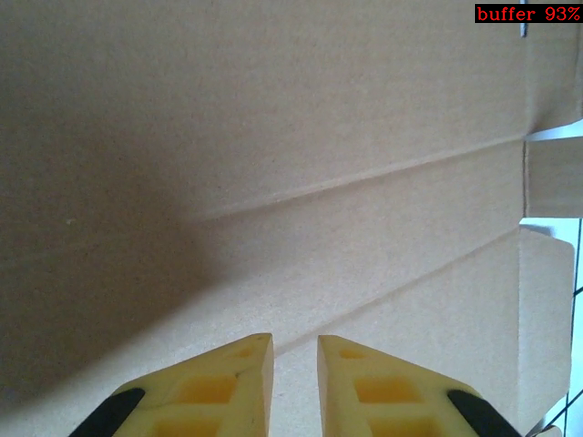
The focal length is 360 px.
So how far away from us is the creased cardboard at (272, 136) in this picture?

around 118 mm

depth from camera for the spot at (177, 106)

around 101 mm

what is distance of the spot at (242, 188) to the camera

around 115 mm

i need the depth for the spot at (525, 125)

around 203 mm

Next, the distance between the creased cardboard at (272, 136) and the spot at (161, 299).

around 61 mm

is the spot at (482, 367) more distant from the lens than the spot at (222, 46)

yep

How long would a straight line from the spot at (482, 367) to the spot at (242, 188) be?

around 187 mm

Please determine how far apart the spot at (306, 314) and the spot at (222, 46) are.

around 95 mm

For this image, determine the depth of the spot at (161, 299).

around 105 mm

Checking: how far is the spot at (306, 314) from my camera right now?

around 135 mm

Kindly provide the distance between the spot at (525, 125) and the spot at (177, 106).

around 195 mm

